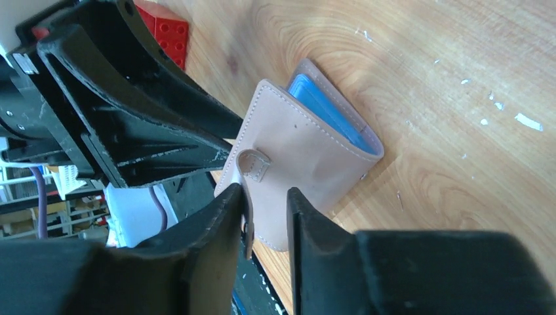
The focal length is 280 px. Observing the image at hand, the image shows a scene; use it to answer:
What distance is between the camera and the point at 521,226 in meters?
0.108

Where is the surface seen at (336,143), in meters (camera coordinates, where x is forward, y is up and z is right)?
(0.139, 0.006, 0.030)

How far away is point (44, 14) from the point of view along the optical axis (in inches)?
5.47

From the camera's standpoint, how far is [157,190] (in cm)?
41.3

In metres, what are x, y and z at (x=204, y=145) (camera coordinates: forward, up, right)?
(0.183, 0.007, -0.046)

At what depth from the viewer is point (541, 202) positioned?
0.103m

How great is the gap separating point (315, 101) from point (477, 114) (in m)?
0.078

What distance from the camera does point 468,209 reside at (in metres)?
0.121

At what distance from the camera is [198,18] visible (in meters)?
0.270

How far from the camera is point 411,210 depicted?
0.461 ft

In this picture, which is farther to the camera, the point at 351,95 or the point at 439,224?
the point at 351,95

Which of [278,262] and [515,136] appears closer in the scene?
[515,136]

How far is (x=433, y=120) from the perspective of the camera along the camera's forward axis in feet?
0.415

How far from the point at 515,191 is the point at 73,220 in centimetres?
539.7

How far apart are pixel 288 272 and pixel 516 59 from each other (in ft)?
0.632

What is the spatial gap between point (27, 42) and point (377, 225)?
0.650ft

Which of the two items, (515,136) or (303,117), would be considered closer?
(515,136)

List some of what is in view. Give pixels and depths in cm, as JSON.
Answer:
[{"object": "red brick", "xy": [161, 29], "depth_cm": 27.3}, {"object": "tan strap", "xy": [252, 163], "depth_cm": 16.8}]
